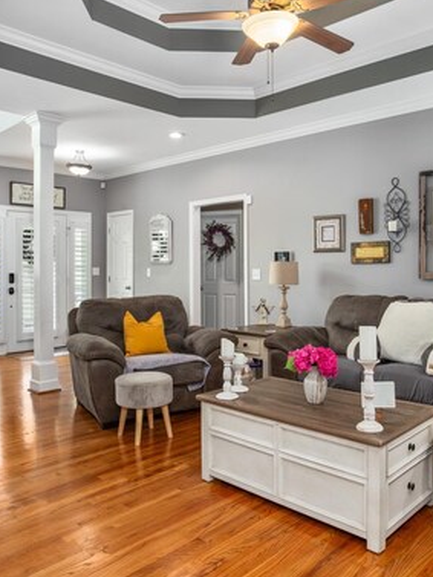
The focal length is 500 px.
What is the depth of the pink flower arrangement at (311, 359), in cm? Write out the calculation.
Edge pixels: (286, 358), (337, 363)
Physical size ≈ 28.0 cm
Size in the image = √((337 - 286)² + (363 - 358)²) = 51 px
Distance = focal length × physical size / size in the image = 500 × 28.0 / 51 = 274.5 cm
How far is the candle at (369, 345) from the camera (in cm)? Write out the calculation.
Edge pixels: (368, 325), (368, 360)
Physical size ≈ 16.3 cm
Size in the image = 360 - 325 = 35 px
Distance = focal length × physical size / size in the image = 500 × 16.3 / 35 = 232.9 cm
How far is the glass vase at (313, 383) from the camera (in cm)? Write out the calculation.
Edge pixels: (315, 367), (315, 404)
Physical size ≈ 20.7 cm
Size in the image = 404 - 367 = 37 px
Distance = focal length × physical size / size in the image = 500 × 20.7 / 37 = 279.7 cm
